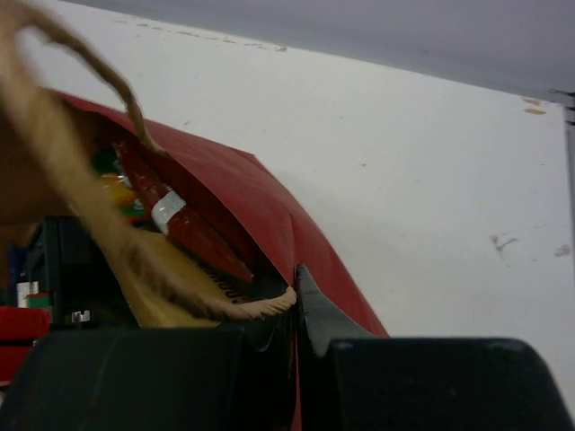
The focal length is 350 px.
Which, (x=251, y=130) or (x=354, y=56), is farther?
(x=354, y=56)

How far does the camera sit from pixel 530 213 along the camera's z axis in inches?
18.25

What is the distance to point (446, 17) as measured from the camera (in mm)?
501

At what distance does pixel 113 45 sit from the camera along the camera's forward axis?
552 mm

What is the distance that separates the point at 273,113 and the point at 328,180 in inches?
5.19

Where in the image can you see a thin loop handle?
(91, 198)

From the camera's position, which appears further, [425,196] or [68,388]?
[425,196]

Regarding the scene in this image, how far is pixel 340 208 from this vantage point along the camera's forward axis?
45.8cm

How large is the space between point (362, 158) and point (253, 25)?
0.971 ft

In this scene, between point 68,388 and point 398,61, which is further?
point 398,61

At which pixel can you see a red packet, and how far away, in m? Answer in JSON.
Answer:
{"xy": [181, 225], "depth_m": 0.172}

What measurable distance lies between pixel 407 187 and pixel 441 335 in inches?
7.51

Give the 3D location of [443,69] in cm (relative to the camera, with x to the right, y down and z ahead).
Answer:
(23.6, -24.1, 55.7)

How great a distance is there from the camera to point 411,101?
52.8cm

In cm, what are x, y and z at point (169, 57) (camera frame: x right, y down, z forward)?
(-19.6, -25.6, 54.7)

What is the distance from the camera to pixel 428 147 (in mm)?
498

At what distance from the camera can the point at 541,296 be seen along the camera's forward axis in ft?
1.385

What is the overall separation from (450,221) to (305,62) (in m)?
0.324

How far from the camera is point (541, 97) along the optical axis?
54.3 centimetres
